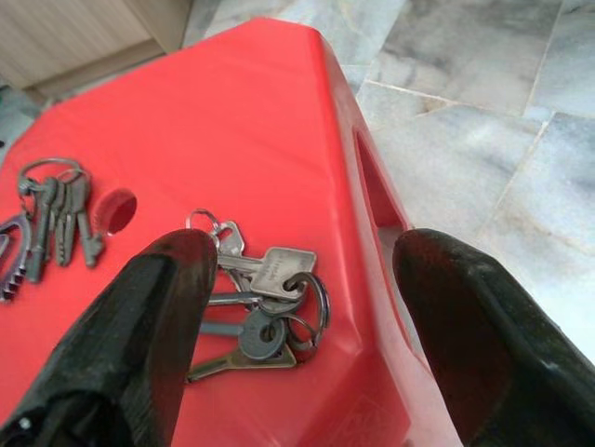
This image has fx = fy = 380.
Operator: How far back from the lens is the spot at (140, 255)?
Robot: 7.6 cm.
Operator: What distance is the spot at (77, 123) from the camera at?
Robot: 26.2 cm.
Operator: Say the depth of the spot at (350, 294).
Robot: 14.1 cm.
Operator: Distance of the spot at (245, 430) from the lens?
Robot: 12.2 cm.
Operator: depth from camera for the spot at (165, 310)
Robot: 6.5 cm.
